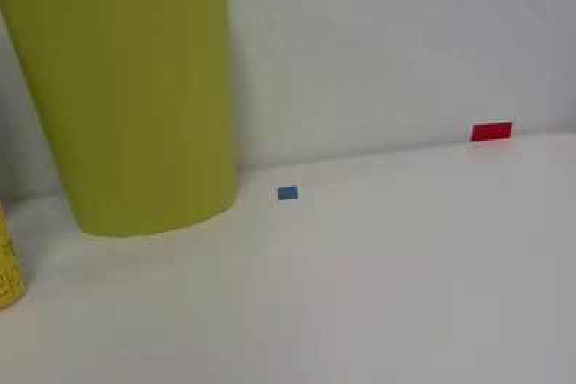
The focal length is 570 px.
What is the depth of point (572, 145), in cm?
57.9
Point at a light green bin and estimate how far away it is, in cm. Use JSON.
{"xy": [128, 64], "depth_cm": 42.5}
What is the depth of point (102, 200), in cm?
48.3
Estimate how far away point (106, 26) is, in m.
0.41
